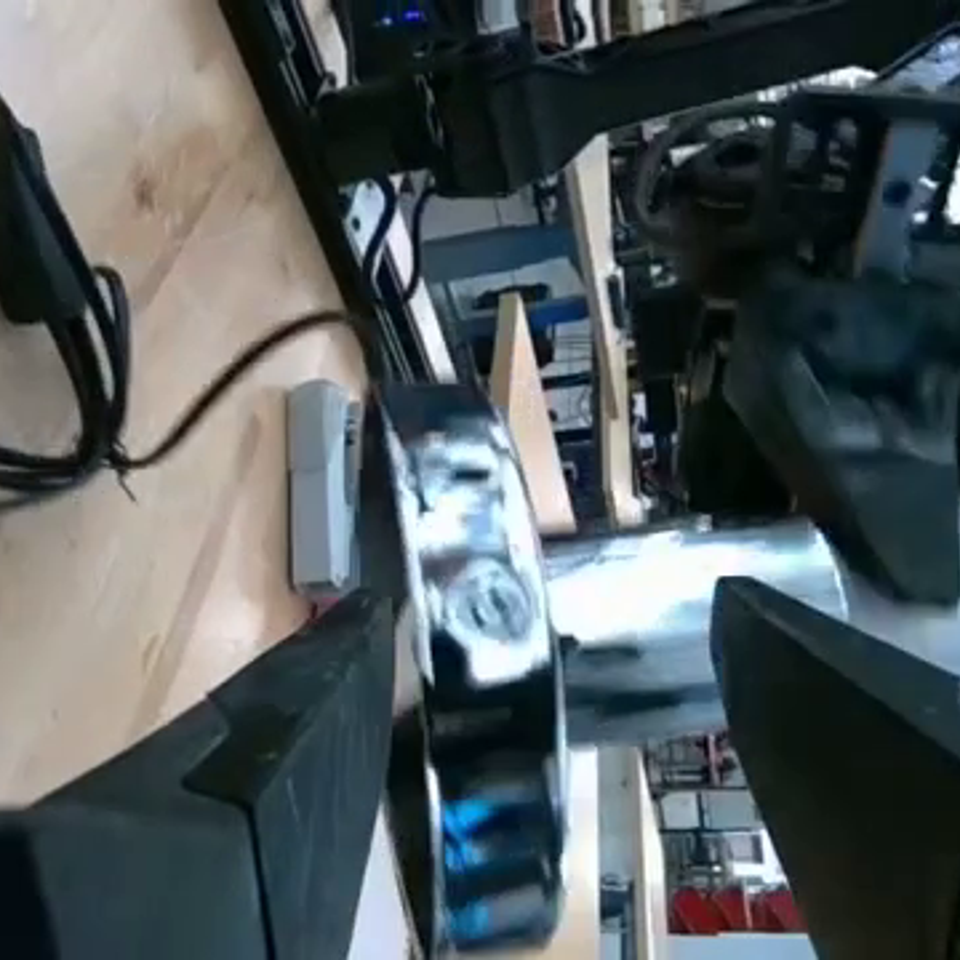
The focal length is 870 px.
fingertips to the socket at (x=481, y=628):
0.018 m
